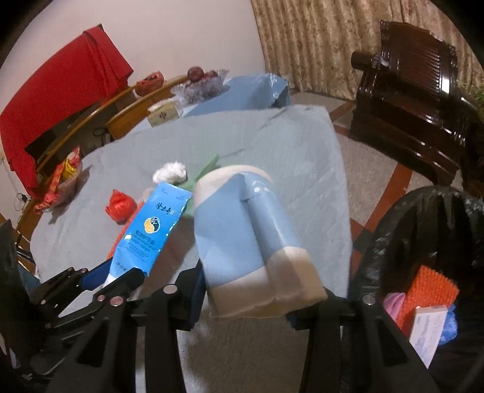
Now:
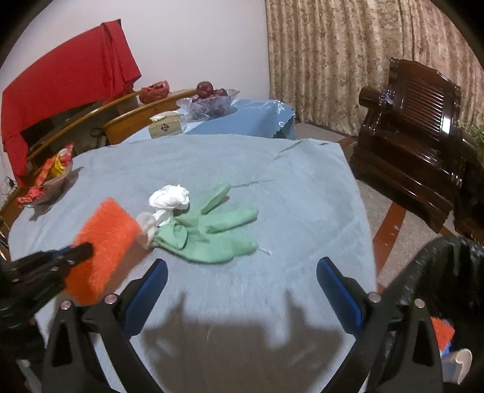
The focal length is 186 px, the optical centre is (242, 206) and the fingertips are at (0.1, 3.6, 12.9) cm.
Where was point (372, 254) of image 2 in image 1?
[347, 201]
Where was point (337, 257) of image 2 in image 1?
[312, 205]
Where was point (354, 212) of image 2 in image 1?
[330, 164]
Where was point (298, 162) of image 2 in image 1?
[284, 127]
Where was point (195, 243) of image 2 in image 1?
[192, 205]
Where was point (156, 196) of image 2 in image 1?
[157, 174]
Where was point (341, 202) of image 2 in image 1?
[320, 157]
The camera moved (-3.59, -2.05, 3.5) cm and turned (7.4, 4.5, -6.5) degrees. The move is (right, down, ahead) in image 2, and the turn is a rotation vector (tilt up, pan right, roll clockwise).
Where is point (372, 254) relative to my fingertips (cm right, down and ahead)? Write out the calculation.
Same point in image 1: (347, 201)
Lens distortion: too large to triangulate
Depth by eye ≈ 15.4 cm
Right of the camera ≈ 13.6 cm
Down from the camera ≈ 5.1 cm
Offset = (right, down, depth) − fingertips = (13.6, 5.1, 15.4) − (0.1, 3.6, 12.9) = (13.5, 1.5, 2.5) cm
Between the fingers? no
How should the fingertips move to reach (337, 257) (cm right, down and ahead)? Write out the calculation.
Same point in image 1: (312, 205)
Lens distortion: too large to triangulate
Depth by eye ≈ 17.0 cm
Right of the camera ≈ 9.9 cm
Down from the camera ≈ 5.4 cm
Offset = (right, down, depth) − fingertips = (9.9, 5.4, 17.0) − (0.1, 3.6, 12.9) = (9.8, 1.8, 4.1) cm
Between the fingers? no
